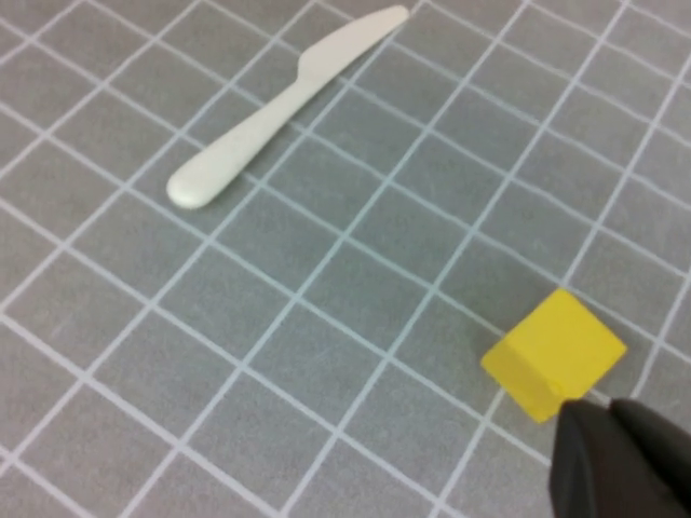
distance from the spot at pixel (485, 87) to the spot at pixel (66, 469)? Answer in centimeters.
approx 26.2 centimetres
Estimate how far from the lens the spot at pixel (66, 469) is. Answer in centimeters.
Approximately 24.2 centimetres.
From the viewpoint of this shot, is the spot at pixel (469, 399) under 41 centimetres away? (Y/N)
Y
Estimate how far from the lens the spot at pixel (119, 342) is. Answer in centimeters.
The spot at pixel (119, 342) sits about 26.3 centimetres away.
